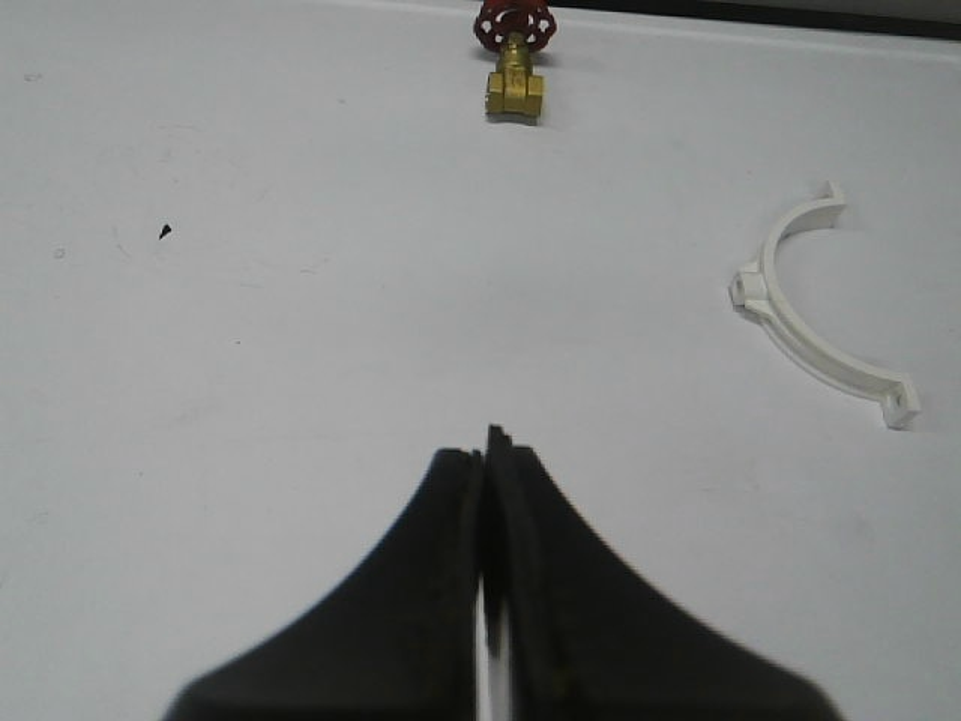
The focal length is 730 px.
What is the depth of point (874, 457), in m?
0.356
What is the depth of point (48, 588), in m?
0.289
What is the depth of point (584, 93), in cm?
48.5
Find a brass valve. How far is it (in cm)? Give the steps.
Pixel: (515, 90)
Edges: (492, 72), (539, 75)
Size in pixels = sqrt((539 - 492)**2 + (75 - 72)**2) = 47 px
Real size ~ 2.9 cm
Distance = focal length * real size / size in pixels = 730 * 2.9 / 47 = 45.0 cm
